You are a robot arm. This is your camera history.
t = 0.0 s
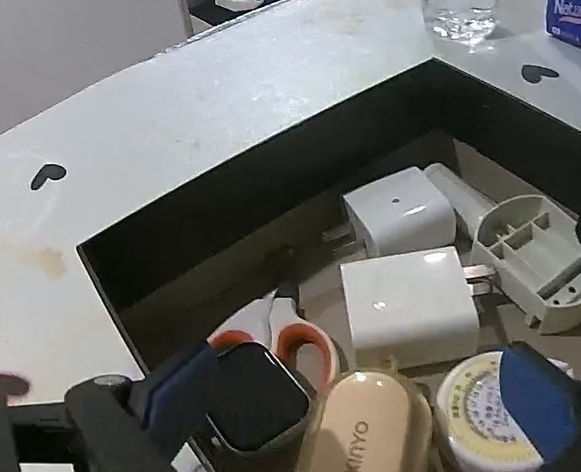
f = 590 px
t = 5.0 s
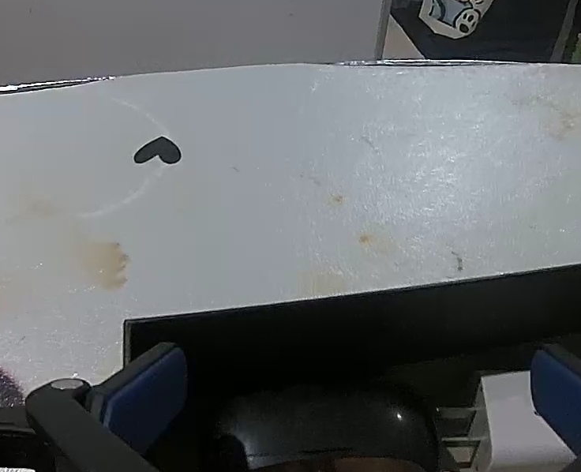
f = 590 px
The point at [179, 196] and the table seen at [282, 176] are 5.7 cm apart.
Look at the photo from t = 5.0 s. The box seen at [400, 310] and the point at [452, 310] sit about 1.9 cm from each other.
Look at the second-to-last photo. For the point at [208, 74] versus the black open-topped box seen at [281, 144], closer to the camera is the black open-topped box seen at [281, 144].
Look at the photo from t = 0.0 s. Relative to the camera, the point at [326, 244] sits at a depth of 28.8 cm.
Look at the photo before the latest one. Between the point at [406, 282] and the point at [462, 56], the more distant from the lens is the point at [462, 56].
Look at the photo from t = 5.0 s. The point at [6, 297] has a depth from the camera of 25.1 cm.
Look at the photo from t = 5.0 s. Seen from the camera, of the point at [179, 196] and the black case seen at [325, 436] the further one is the point at [179, 196].
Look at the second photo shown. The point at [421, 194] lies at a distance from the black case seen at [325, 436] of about 17.5 cm.
